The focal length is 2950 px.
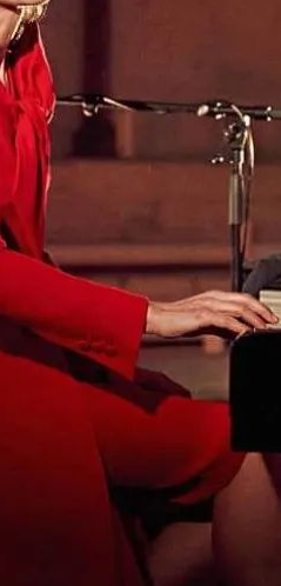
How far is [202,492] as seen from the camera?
3.81 metres

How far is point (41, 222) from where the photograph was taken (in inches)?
153

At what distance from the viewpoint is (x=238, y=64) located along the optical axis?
696 centimetres

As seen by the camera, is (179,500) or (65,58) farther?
(65,58)

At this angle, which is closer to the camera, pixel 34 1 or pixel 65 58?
pixel 34 1

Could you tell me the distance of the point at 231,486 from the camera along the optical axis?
147 inches

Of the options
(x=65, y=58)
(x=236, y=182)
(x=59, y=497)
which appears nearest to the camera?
(x=59, y=497)

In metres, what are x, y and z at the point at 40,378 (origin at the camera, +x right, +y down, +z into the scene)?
(-0.13, 0.11, 3.71)

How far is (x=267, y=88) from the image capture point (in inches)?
275

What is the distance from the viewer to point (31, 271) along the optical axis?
3.49 metres

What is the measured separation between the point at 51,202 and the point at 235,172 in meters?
1.28

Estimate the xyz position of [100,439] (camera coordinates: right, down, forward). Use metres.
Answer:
(-0.05, 0.18, 3.72)

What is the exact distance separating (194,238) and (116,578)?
123 inches

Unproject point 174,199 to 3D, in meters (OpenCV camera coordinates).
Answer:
(0.08, -0.22, 6.83)

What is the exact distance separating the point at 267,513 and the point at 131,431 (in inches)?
8.1

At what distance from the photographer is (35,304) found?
3.50 meters

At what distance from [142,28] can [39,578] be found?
3285 mm

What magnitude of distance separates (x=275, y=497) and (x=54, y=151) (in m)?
2.97

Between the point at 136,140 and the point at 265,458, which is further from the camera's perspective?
the point at 136,140

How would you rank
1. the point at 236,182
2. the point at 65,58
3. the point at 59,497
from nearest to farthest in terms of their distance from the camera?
the point at 59,497
the point at 236,182
the point at 65,58

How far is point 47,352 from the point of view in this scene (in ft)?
12.4

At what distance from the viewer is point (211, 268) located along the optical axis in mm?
6780

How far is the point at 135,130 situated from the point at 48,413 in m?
3.09
